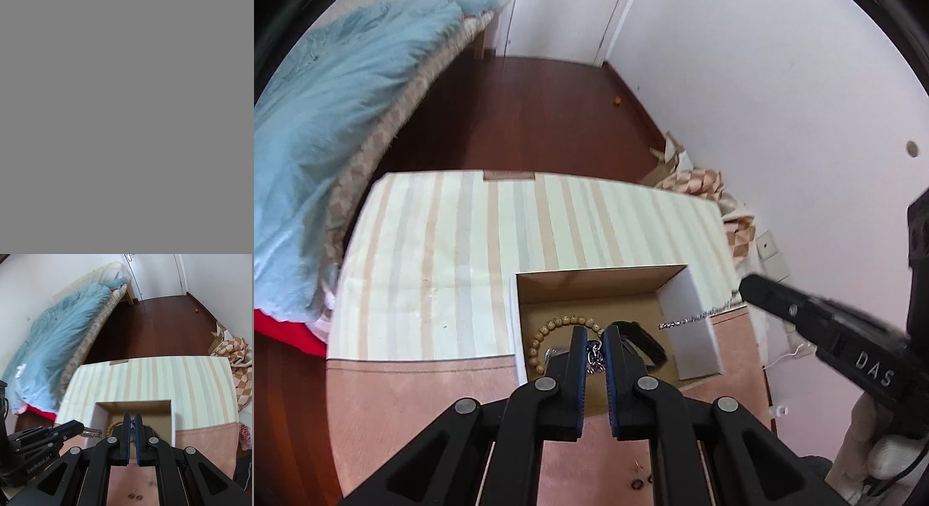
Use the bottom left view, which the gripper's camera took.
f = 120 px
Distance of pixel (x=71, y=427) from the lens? 14.8 cm
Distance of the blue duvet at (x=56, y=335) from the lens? 53.6 cm
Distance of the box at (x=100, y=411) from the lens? 28.6 cm
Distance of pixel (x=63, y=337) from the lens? 52.6 cm
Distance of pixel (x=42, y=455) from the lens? 7.7 cm
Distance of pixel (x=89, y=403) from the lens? 37.0 cm
